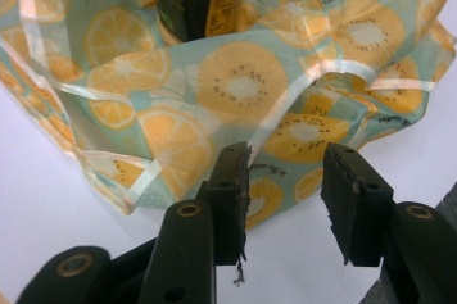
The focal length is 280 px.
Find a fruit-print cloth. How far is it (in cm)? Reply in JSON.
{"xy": [327, 68], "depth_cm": 15.1}
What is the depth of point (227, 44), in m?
0.145
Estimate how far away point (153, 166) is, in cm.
15.5
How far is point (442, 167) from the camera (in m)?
0.249
